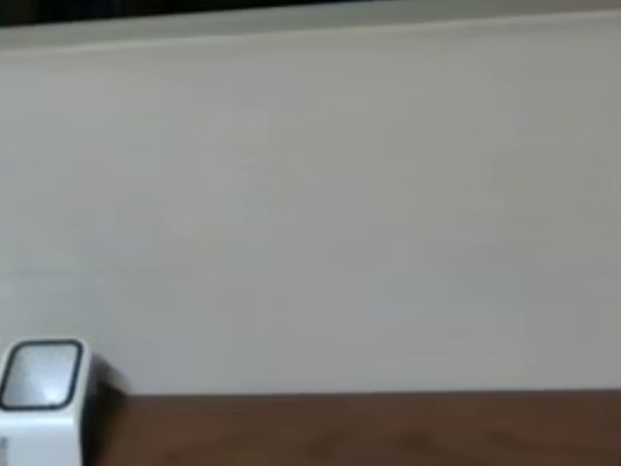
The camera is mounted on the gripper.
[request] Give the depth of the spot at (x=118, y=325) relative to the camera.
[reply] 753 mm
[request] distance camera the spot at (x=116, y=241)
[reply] 720 mm
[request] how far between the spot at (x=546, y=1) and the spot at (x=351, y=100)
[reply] 185 mm
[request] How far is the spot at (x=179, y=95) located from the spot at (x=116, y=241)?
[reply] 156 mm
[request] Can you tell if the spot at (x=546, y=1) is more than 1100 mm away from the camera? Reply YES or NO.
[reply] NO
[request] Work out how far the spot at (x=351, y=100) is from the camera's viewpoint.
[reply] 676 mm
